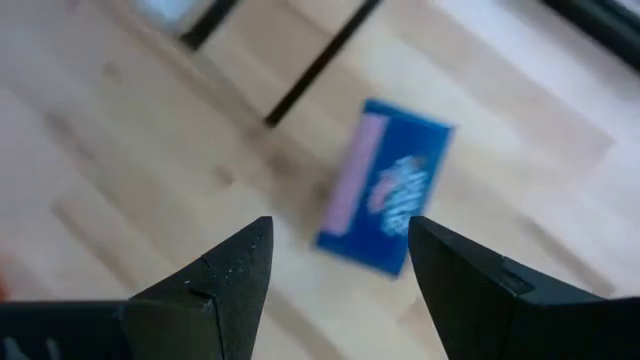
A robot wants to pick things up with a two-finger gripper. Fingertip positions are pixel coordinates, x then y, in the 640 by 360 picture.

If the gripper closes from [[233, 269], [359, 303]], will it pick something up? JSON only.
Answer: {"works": false, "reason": "misses"}

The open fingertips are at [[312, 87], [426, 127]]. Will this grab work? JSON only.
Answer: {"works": false, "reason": "finger_hits_object"}

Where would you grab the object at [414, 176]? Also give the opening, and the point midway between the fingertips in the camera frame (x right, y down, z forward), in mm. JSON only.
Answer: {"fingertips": [[322, 170], [438, 211]], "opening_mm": 64, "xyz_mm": [32, 6, 171]}

